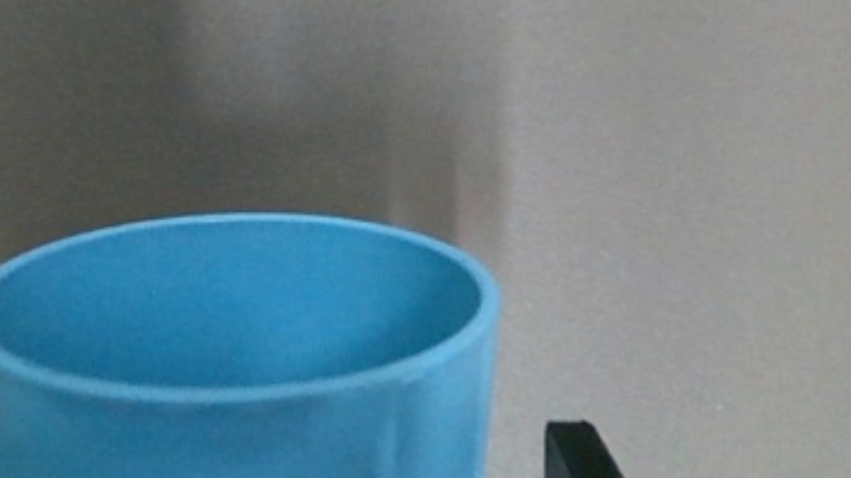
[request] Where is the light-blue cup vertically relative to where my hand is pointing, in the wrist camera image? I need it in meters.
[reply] Just 0.032m up.
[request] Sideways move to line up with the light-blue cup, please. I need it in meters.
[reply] My estimate is 0.001m left.
